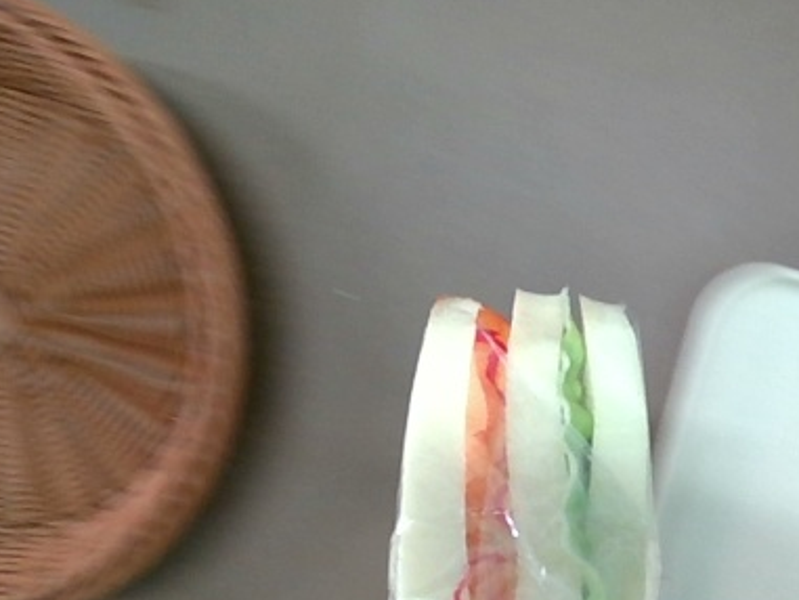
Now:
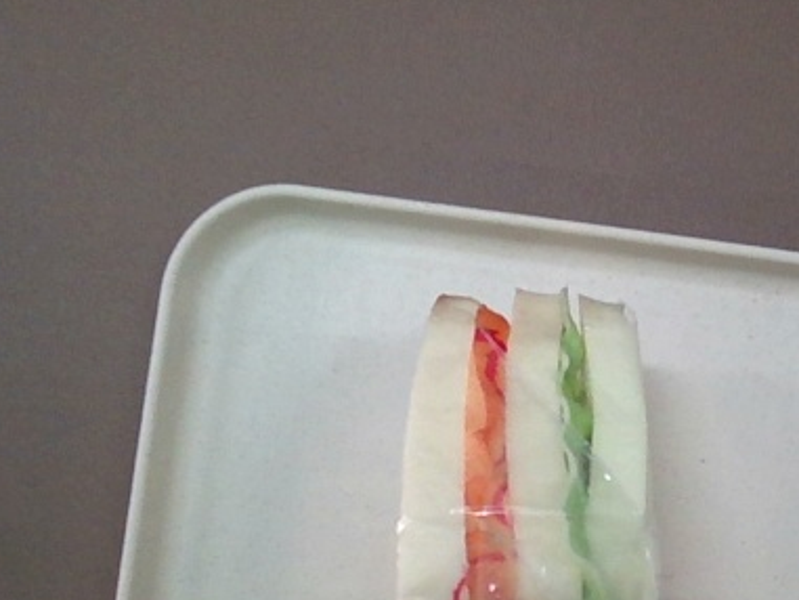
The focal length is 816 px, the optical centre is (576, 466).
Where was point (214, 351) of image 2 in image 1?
[721, 355]
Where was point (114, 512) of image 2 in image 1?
hidden
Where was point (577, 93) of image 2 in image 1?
out of view
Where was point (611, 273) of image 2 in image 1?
out of view
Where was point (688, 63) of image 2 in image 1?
out of view
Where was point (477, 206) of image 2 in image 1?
out of view
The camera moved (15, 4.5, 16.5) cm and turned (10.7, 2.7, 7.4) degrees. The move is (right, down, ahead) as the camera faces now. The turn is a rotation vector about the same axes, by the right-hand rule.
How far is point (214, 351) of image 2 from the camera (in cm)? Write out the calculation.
Same point in image 1: (721, 355)
Lens distortion: small
Without the rotation = (721, 355) rotated by (-10.7, -2.7, -7.4) degrees = (675, 493)
Shift in x = 675 - 214 = 461 px
Pixels from centre = 675 - 576 = 99 px
Depth = (focal length × move right - pixels from centre × move ahead) / shift = (816 × 15 - 99 × 16.5) / 461 = (12240 - 1633.5) / 461 = 10606.5 / 461 = 23.0 cm
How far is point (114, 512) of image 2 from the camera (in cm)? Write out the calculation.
Same point in image 1: hidden, so can't triangulate
Estimated depth ≈ 23.2 cm
